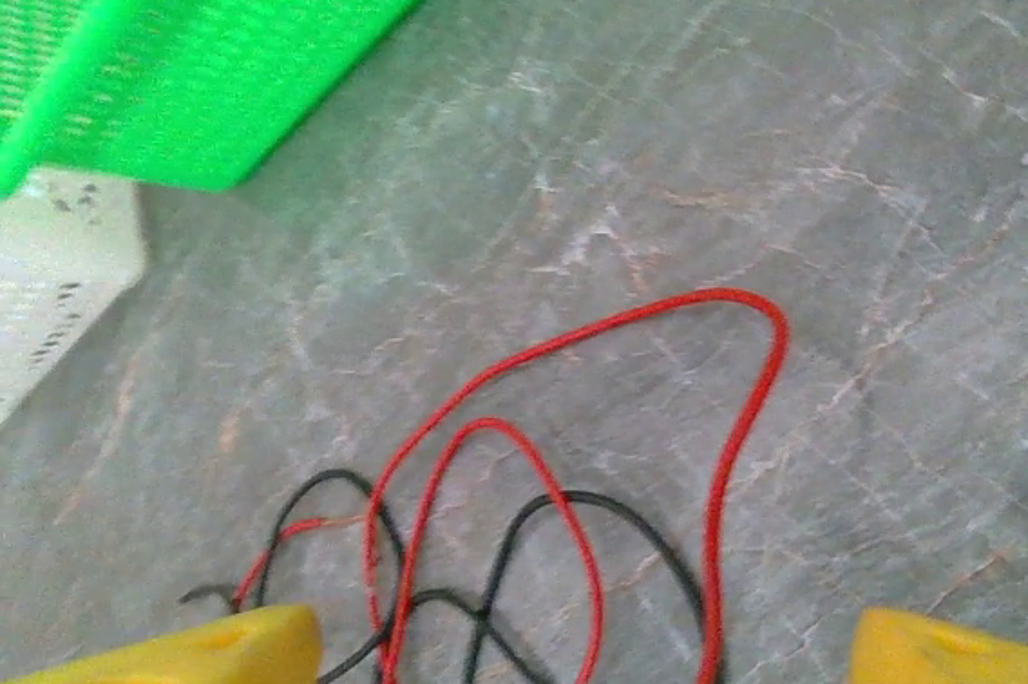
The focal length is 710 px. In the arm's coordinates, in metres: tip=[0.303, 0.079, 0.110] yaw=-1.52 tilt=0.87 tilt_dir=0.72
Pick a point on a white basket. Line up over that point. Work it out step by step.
White basket: pixel (69, 228)
Going straight down, the gripper lands at: (822, 582)
Gap right in the image ≈ -0.341 m
Gap up in the image ≈ 0.153 m
Image right, in the arm's axes = (cos(yaw), sin(yaw)) = (cos(-1.52), sin(-1.52)) = (0.051, -0.999)
Image up, in the arm's axes = (-sin(yaw), cos(yaw)) = (0.999, 0.051)
Move = gap right * image right + gap up * image up = -0.341 * (0.051, -0.999) + 0.153 * (0.999, 0.051) = (0.135, 0.348) m
Goal = tip + move = (0.303, 0.079) + (0.135, 0.348) = (0.438, 0.427) m
Length of the move = sqrt(0.135^2 + 0.348^2) = 0.373 m
Lined up before moving (within 0.02 m)? 0.373 >= 0.02, so no
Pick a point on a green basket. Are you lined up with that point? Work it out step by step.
Green basket: pixel (158, 64)
Going straight down, the gripper lands at: (822, 582)
Gap right in the image ≈ -0.197 m
Gap up in the image ≈ 0.173 m
Image right, in the arm's axes = (cos(yaw), sin(yaw)) = (cos(-1.52), sin(-1.52)) = (0.051, -0.999)
Image up, in the arm's axes = (-sin(yaw), cos(yaw)) = (0.999, 0.051)
Move = gap right * image right + gap up * image up = -0.197 * (0.051, -0.999) + 0.173 * (0.999, 0.051) = (0.163, 0.206) m
Goal = tip + move = (0.303, 0.079) + (0.163, 0.206) = (0.466, 0.285) m
Length of the move = sqrt(0.163^2 + 0.206^2) = 0.263 m
Lined up (within 0.02 m)? 0.263 >= 0.02, so no
